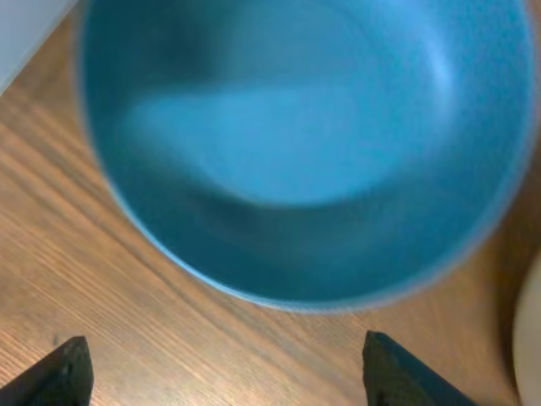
So how far away from us is the spot at pixel (508, 218) in this picture?
(A) 5.5 in
(B) 3.0 in
(C) 19.2 in
(D) 10.3 in
-> D
Is the spot at pixel (354, 18) farther from the camera than the spot at pixel (45, 270)?
(A) Yes
(B) No
-> A
Does the spot at pixel (136, 302) or the spot at pixel (449, 37) sit farther from the camera?
(A) the spot at pixel (136, 302)
(B) the spot at pixel (449, 37)
-> B
between the spot at pixel (49, 357) and the spot at pixel (291, 65) which is further from camera
(A) the spot at pixel (49, 357)
(B) the spot at pixel (291, 65)
-> B
